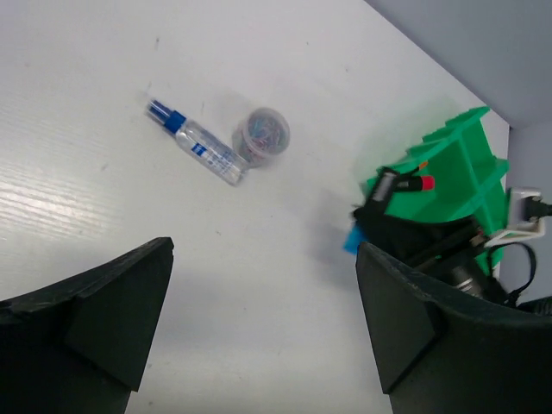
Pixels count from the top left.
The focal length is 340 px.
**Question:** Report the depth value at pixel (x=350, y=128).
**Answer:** 53 cm

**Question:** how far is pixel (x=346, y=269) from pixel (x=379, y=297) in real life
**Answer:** 40 cm

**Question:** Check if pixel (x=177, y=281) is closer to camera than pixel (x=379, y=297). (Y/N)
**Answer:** N

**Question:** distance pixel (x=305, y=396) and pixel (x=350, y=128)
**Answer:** 40 cm

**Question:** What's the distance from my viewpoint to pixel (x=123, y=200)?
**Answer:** 35 cm

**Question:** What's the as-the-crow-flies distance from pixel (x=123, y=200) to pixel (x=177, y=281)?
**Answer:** 10 cm

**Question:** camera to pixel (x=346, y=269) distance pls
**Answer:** 51 cm

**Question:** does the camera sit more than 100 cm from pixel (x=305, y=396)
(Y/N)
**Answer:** N

